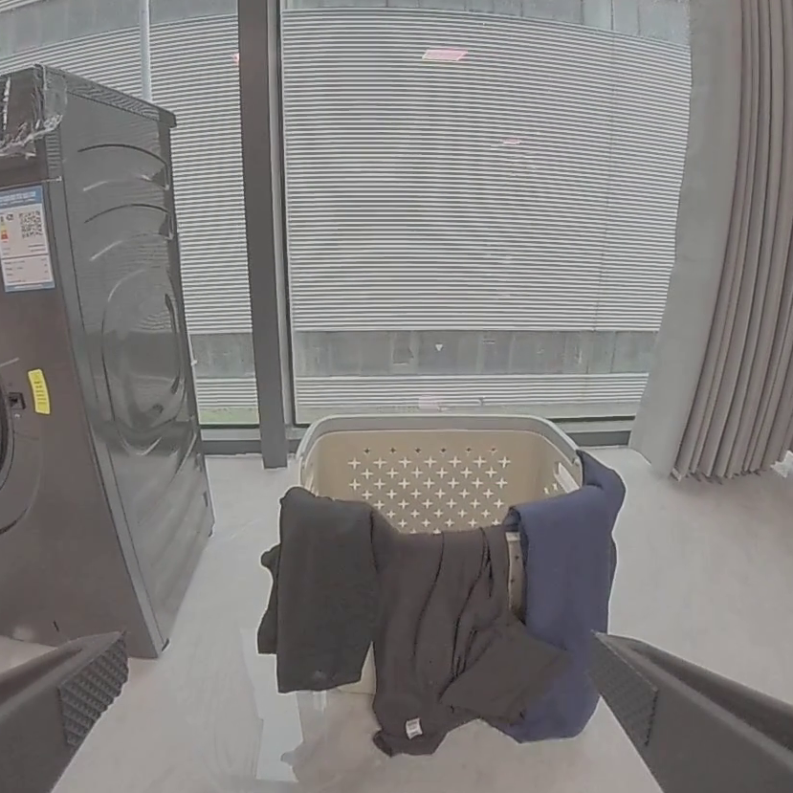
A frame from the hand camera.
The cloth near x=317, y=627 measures 12.1 cm across.
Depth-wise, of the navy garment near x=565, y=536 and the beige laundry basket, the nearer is the navy garment.
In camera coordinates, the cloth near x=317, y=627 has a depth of 53.8 cm.
